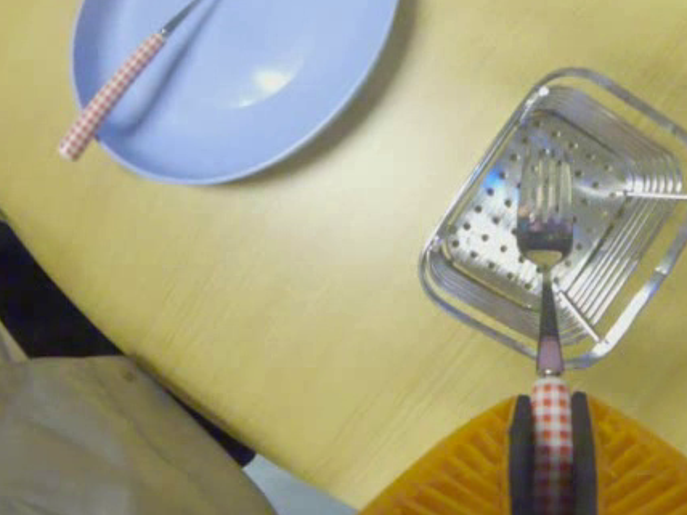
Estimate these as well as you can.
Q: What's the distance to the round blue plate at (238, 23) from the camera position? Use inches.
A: 11.1 inches
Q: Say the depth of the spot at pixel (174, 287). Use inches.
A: 13.0 inches
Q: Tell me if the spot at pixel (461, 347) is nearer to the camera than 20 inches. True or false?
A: true
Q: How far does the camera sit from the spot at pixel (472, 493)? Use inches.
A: 3.9 inches
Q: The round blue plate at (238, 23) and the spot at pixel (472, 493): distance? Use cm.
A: 29.3 centimeters
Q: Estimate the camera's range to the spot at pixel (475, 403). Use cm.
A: 28.8 centimeters
